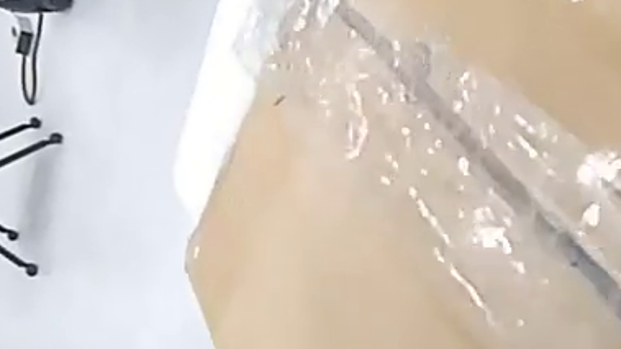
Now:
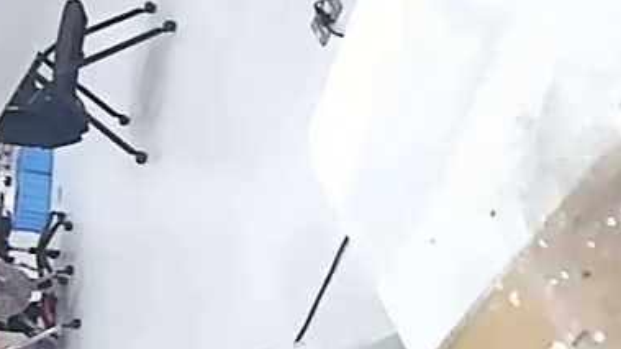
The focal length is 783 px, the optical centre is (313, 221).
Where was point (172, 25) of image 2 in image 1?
[58, 137]
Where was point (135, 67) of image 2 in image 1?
[22, 181]
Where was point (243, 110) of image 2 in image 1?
[130, 211]
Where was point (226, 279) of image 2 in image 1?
out of view
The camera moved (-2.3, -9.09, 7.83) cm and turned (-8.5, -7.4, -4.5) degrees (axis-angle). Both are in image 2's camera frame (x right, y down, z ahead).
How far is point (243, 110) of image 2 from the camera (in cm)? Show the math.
In image 1: (130, 211)
Lens distortion: small
Corrected for the turn = (130, 211) rotated by (8.5, 7.4, 4.5) degrees = (238, 85)
Disparity in y = 85 - 110 = -25 px
Pixels from centre = 85 - 221 = -136 px
Depth = (focal length × move down - pixels from centre × move ahead) / disparity = (783 × (-9.09) - (-136) × 7.83) / (-25) = (-7117.47 - (-1064.88)) / (-25) = -6052.59 / (-25) = 242.1 cm
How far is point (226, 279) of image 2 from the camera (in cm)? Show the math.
In image 1: out of view, so can't triangulate
Depth by eye ≈ 237.4 cm
